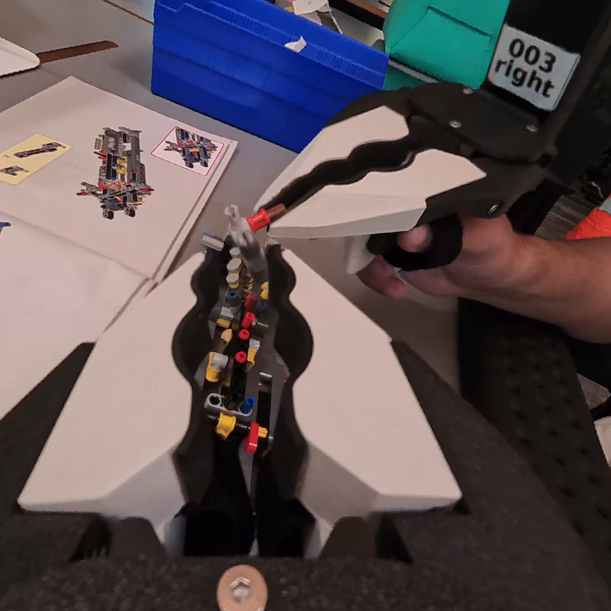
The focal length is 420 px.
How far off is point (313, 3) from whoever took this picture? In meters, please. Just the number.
1.261
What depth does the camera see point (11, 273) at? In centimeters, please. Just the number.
21.1
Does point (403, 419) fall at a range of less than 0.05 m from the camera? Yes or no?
no
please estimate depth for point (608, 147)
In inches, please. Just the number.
43.5
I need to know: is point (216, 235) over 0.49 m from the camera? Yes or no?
no
